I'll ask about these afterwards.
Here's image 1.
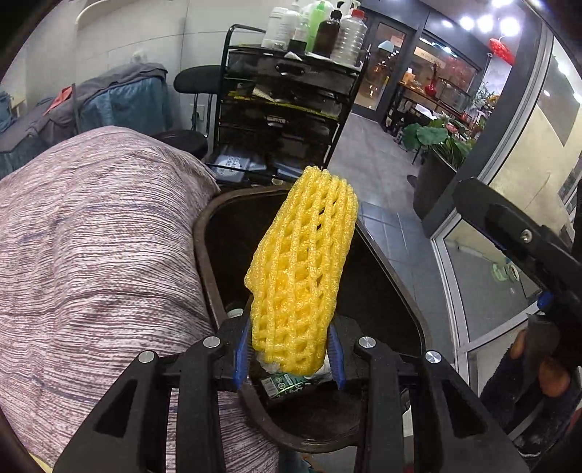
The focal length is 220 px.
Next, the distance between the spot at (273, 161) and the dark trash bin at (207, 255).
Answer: 51.4 cm
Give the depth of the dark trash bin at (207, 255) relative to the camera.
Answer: 20.7 cm
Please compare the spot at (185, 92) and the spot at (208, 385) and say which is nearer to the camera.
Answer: the spot at (208, 385)
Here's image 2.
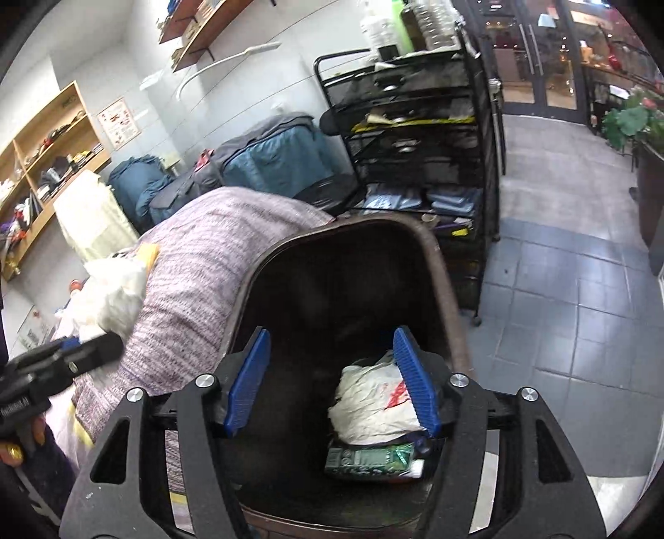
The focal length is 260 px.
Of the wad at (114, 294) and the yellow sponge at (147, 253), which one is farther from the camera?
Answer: the yellow sponge
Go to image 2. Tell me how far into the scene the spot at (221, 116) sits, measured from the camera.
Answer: 153.4 cm
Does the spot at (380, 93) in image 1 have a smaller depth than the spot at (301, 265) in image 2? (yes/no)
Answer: no
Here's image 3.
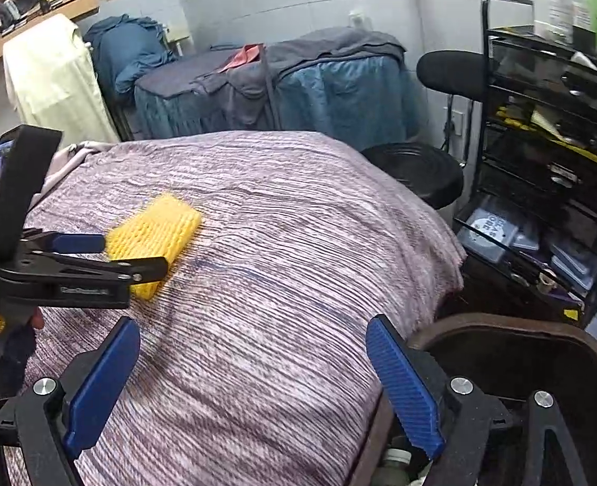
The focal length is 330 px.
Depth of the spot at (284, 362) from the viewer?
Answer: 16.7 cm
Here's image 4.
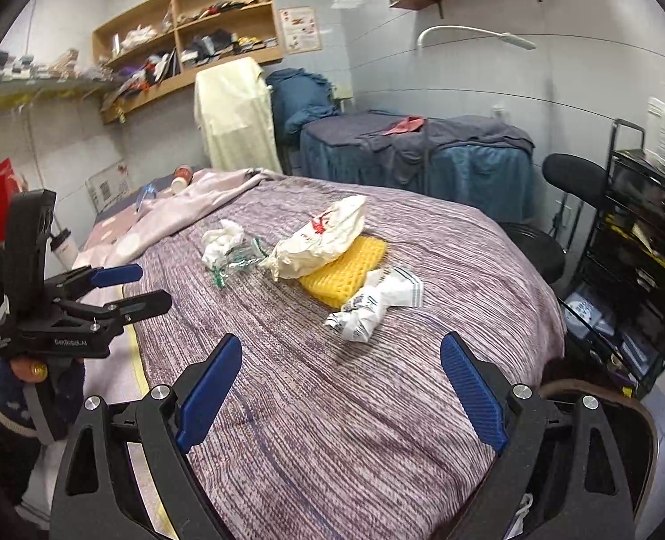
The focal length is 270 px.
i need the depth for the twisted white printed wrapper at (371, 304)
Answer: 21.4 cm
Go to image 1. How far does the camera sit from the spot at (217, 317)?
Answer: 17.2 cm
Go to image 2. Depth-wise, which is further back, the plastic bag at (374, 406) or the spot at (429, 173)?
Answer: the spot at (429, 173)
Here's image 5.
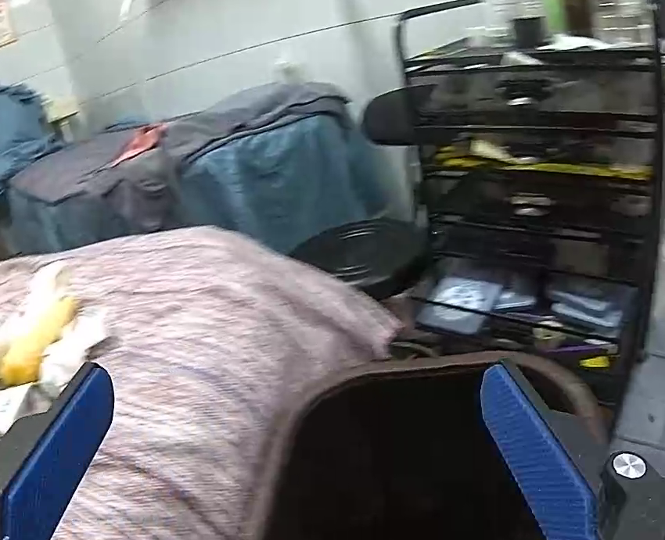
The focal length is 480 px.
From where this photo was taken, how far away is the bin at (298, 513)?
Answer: 29.7 cm
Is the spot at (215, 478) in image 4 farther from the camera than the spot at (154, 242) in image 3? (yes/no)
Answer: no
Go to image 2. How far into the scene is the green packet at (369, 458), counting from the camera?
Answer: 26.7 cm
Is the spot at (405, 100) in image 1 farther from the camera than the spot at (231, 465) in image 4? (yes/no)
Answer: yes
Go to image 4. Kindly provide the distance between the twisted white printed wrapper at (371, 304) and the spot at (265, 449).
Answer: 13.6 cm
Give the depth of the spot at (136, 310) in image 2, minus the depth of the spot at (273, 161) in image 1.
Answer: -52.9 cm
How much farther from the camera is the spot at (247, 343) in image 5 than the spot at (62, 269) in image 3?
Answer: 18.9 cm
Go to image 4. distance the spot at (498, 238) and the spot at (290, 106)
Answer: 226.5 cm
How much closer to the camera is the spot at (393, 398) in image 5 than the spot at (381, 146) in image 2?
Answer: 21.3 cm
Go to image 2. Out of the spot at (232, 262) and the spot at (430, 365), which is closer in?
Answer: the spot at (430, 365)
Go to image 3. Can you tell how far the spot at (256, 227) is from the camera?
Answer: 23.9 cm
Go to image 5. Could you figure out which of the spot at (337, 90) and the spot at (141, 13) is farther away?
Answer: the spot at (141, 13)
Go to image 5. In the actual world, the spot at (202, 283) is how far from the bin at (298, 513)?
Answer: 20.1 cm
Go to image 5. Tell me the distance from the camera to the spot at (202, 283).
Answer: 39.2 cm
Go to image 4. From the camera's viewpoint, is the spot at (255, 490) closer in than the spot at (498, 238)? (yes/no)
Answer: yes
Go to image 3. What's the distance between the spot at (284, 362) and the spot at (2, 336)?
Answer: 18.2 cm
